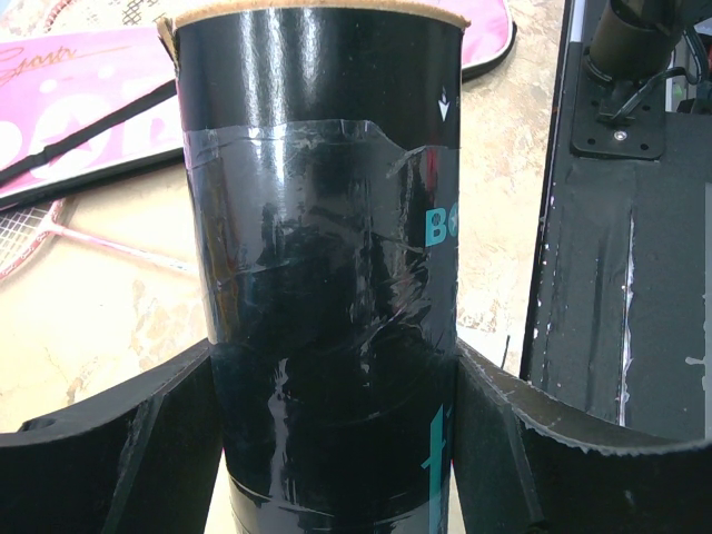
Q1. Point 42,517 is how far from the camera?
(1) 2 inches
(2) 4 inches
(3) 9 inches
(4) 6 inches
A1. 1

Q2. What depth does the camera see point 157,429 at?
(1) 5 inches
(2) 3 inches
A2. 2

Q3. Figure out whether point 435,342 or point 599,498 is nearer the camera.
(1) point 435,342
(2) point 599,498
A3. 2

